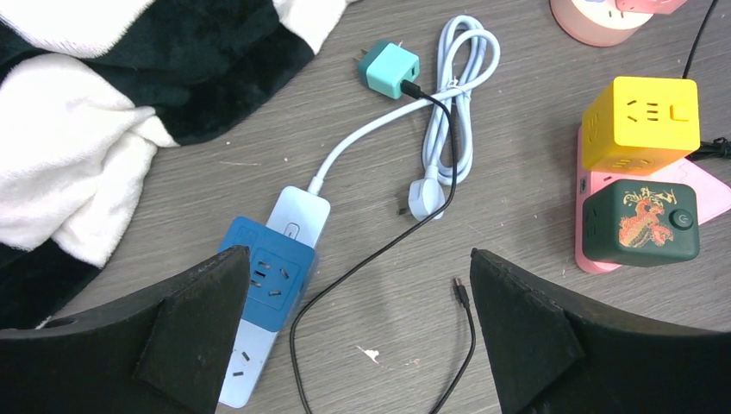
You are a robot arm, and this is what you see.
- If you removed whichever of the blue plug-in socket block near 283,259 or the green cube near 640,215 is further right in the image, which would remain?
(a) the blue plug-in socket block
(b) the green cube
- a
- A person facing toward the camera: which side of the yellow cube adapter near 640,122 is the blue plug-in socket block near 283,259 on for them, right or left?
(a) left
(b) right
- b
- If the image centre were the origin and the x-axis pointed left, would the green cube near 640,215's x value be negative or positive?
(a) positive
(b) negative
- b
